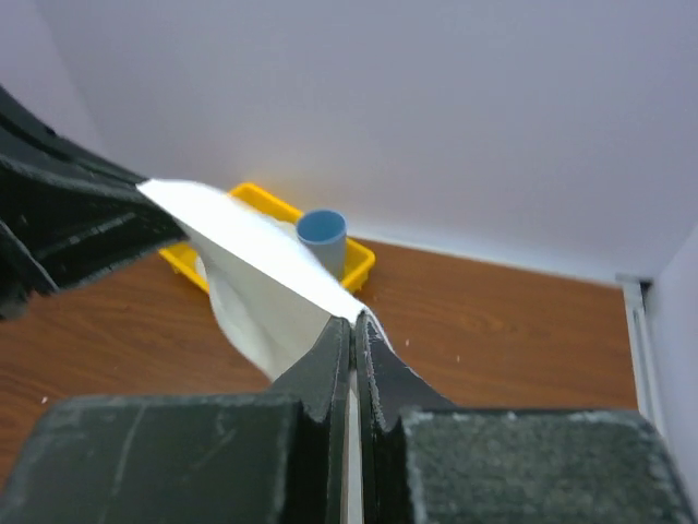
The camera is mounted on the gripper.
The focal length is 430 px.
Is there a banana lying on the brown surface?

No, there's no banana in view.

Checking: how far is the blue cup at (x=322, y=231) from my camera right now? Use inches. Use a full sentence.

The depth of the blue cup at (x=322, y=231) is 30.5in.

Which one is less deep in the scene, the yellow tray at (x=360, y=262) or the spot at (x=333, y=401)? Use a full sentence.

Depth-wise, of the yellow tray at (x=360, y=262) and the spot at (x=333, y=401), the nearer is the spot at (x=333, y=401).

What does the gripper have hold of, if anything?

It's pinching a piece of white, cloth-like material between its jaws.

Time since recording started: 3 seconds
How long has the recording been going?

For 3 seconds

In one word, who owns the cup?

Unknown

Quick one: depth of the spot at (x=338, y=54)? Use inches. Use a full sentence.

As far as I can tell, the spot at (x=338, y=54) is 26.7in from the camera.

